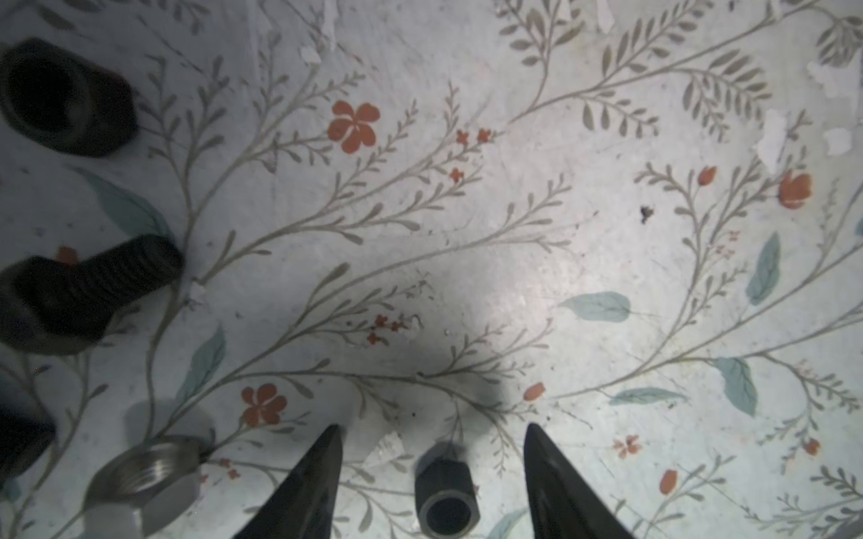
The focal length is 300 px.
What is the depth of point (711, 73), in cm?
9.1
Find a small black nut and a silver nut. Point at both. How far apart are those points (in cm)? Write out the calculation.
Small black nut: at (446, 490), depth ~ 9.9 cm
Silver nut: at (145, 481), depth ~ 8.5 cm
Offset across the image ~ 8.6 cm
Depth offset = 9.9 - 8.5 = 1.4 cm
Distance = sqrt(offset across the image**2 + depth offset**2) = sqrt(8.6**2 + 1.4**2) = 8.7 cm
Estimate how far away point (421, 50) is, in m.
0.083
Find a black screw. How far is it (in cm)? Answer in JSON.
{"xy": [84, 289], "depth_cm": 7.4}
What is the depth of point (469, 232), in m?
0.095
